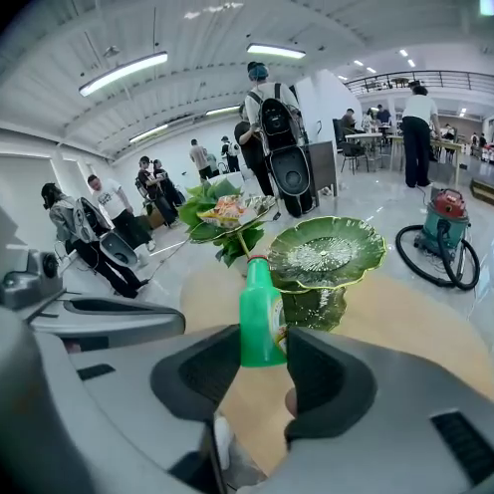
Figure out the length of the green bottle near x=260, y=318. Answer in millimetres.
87 mm.

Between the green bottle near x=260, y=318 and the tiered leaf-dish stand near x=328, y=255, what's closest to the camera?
The green bottle.

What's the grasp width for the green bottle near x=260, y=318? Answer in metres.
0.033 m.

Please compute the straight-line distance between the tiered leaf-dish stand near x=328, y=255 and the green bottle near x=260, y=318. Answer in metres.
0.203 m.

